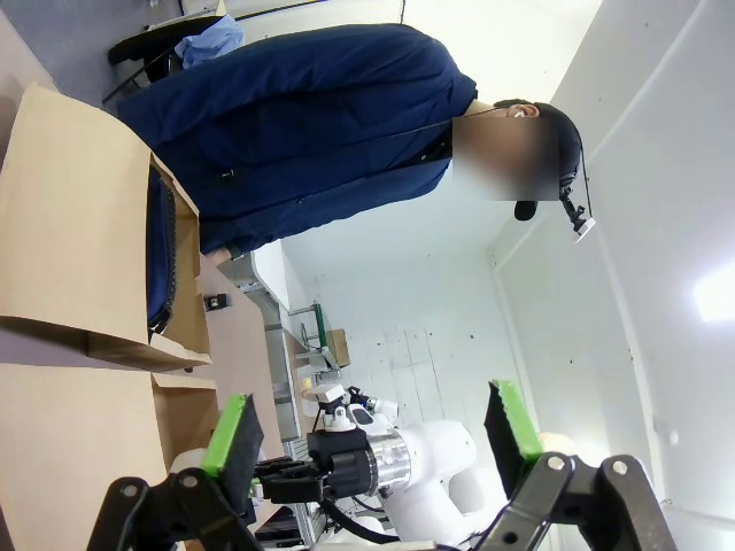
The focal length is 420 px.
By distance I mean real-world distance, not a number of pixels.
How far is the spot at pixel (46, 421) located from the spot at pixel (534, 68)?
Straight line: 9.7 feet.

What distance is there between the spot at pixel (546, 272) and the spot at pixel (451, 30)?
That's roughly 6.2 feet.

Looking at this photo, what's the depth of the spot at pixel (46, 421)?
It's roughly 0.8 feet from the lens.

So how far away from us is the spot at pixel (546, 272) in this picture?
It's 9.8 feet away.

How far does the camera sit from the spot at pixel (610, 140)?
It's roughly 6.9 feet from the lens.

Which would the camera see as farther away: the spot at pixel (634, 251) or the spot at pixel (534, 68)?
Farther: the spot at pixel (534, 68)

